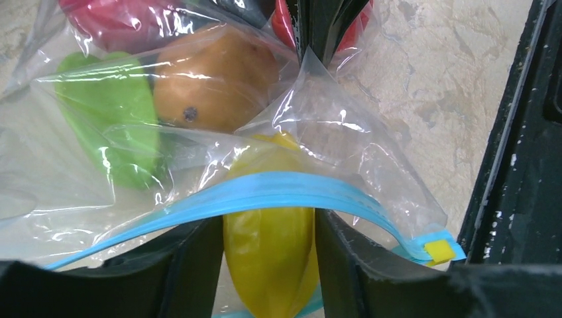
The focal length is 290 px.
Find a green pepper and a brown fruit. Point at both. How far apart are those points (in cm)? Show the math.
Green pepper: at (104, 93), depth ~ 14.3 cm
Brown fruit: at (217, 69), depth ~ 15.0 cm
Offset across the image ~ 5.7 cm
Depth offset = 15.0 - 14.3 = 0.7 cm
Straight-line distance = sqrt(offset across the image**2 + depth offset**2) = sqrt(5.7**2 + 0.7**2) = 5.7 cm
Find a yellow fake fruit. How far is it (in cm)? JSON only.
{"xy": [270, 246], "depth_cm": 11.1}
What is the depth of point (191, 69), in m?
0.143
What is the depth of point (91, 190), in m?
0.176
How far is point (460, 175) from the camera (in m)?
0.196
